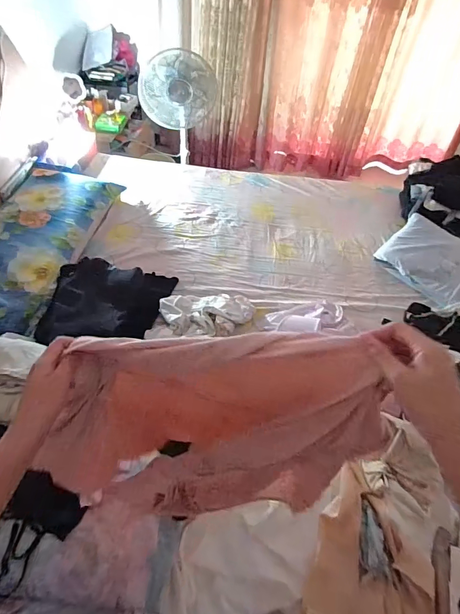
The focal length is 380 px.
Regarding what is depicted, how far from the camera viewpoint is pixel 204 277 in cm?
142.3

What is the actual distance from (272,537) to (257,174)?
1.50 metres

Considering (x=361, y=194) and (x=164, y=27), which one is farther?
(x=164, y=27)

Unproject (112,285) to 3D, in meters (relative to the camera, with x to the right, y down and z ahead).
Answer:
(-0.382, -0.088, 1.241)

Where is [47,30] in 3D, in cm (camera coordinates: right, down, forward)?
(-97.0, -147.3, 177.6)

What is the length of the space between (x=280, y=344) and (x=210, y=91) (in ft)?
5.45

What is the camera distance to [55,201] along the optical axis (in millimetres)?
1430

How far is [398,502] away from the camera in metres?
0.97

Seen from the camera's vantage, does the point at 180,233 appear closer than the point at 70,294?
No

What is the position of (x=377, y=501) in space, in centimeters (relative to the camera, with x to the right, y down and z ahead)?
(33.3, 41.8, 95.2)

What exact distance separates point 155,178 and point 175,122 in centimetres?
32.1

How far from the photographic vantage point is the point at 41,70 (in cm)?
177.0

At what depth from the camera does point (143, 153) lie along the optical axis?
7.148ft

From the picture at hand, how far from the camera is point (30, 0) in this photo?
1633mm

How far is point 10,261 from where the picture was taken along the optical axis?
1.23m

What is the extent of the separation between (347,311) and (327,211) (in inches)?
21.82

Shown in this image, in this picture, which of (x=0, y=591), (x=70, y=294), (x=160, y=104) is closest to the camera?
(x=0, y=591)

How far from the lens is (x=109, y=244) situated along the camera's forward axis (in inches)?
57.37

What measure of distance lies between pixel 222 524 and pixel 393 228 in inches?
51.71

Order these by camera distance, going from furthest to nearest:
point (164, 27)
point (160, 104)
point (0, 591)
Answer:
point (164, 27) > point (160, 104) > point (0, 591)

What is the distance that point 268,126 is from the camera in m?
2.52

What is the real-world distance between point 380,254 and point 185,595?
120.6 centimetres

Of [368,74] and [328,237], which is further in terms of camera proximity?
[368,74]
